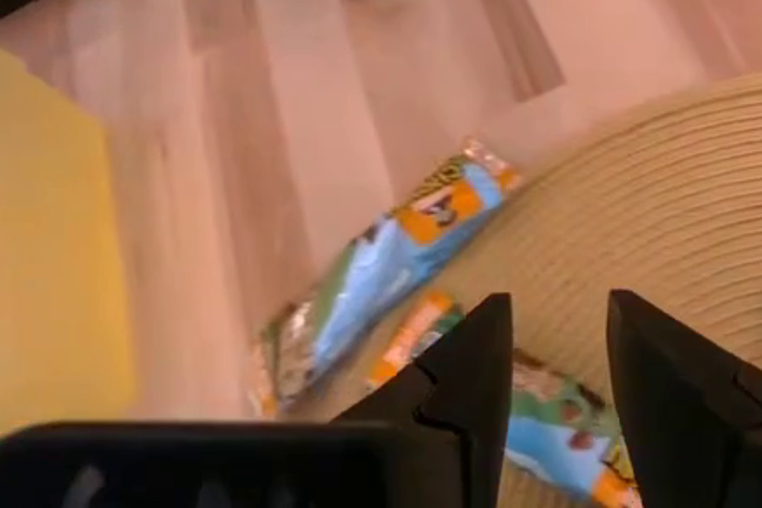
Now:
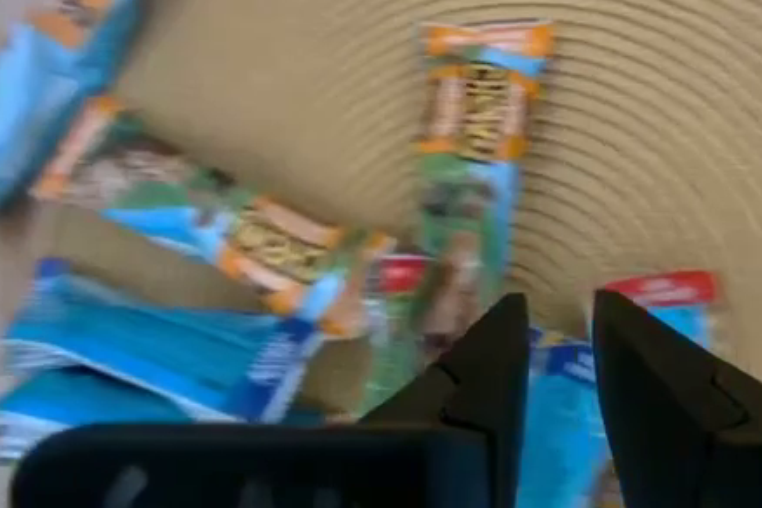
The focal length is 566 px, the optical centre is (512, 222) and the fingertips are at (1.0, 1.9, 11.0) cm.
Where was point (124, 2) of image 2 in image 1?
[483, 209]
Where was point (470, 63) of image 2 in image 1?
out of view
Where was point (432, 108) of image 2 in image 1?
out of view
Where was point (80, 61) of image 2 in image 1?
[424, 256]
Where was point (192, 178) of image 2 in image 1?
[560, 393]
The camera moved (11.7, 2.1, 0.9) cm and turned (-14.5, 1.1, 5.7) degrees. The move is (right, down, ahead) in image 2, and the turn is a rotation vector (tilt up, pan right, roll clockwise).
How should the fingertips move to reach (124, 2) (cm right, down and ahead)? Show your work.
Same point in image 1: (483, 209)
Lens distortion: small
With the camera's turn undone = (483, 209) rotated by (14.5, -1.1, -5.7) degrees = (462, 65)
Shift in x = 462 - 124 = 338 px
Pixels from centre = 462 - 512 = -50 px
Depth = (focal length * move right - pixels from centre * move ahead) / shift = (566 * 11.7 - (-50) * 0.9) / 338 = (6622.2 - (-45)) / 338 = 6667.2 / 338 = 19.7 cm
Right of the camera: about -13.7 cm
Down from the camera: about -7.8 cm
From the fingertips = (right, down, depth) - fingertips = (-13.7, -7.8, 19.7) - (1.0, 1.9, 11.0) = (-14.7, -9.7, 8.7) cm
Between the fingers? no
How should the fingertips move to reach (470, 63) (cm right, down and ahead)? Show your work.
Same point in image 1: out of view, so can't triangulate
Depth by eye: about 16.5 cm
Right of the camera = (x - centre x) * depth / focal length = (470 - 512) * 16.5 / 566 = -1.2 cm
Down from the camera = (y - centre y) * depth / focal length = (63 - 222) * 16.5 / 566 = -4.6 cm
From the fingertips = (right, down, depth) - fingertips = (-1.2, -4.6, 16.5) - (1.0, 1.9, 11.0) = (-2.2, -6.5, 5.5) cm
Between the fingers? no
